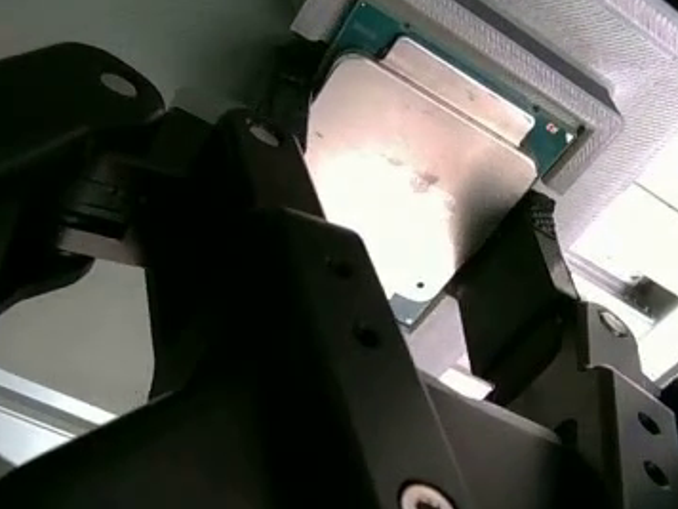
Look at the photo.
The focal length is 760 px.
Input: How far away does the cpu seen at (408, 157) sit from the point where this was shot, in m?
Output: 0.138m.
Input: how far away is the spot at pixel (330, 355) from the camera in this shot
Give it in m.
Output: 0.079m.
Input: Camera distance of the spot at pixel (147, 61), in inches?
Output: 5.6in.
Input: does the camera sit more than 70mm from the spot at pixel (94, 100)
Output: Yes.
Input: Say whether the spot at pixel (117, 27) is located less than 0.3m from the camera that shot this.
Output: Yes.
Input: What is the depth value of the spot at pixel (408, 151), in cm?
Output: 13.7cm.
